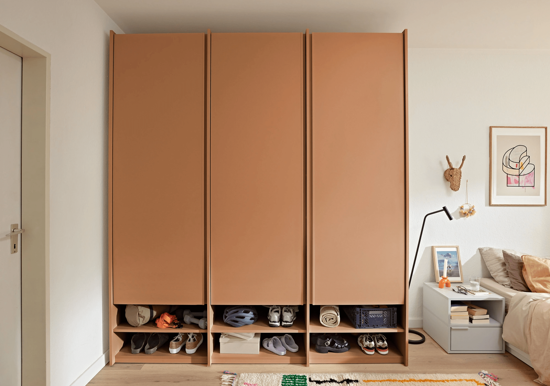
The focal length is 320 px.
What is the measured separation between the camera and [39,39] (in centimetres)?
173

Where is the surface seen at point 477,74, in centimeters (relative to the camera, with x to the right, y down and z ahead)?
(193, -113, 301)

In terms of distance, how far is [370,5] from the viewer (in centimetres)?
230

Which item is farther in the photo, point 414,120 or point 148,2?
point 414,120

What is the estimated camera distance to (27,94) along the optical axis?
69.7 inches

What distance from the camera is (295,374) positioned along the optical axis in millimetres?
2275

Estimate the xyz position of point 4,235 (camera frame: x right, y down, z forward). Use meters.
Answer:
(-1.42, 0.23, 1.66)

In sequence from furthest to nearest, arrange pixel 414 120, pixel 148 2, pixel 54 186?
pixel 414 120, pixel 148 2, pixel 54 186

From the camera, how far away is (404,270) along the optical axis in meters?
2.38

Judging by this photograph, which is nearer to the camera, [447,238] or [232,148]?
[232,148]

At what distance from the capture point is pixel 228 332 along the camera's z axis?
2389mm

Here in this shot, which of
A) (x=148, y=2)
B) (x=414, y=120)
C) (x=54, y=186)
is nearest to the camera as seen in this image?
(x=54, y=186)

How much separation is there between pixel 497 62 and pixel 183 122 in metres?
2.96

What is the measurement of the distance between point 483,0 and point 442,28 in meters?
0.39

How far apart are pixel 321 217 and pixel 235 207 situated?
647 mm

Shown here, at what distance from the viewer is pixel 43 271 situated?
1768 millimetres

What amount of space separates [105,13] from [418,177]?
299 cm

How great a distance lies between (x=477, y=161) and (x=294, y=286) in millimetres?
2153

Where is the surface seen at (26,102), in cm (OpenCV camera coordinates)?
(-139, -51, 177)

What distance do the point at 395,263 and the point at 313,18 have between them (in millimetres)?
1988

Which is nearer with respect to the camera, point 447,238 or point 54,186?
point 54,186

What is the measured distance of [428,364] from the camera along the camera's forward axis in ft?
7.86

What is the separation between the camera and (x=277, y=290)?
7.80 feet
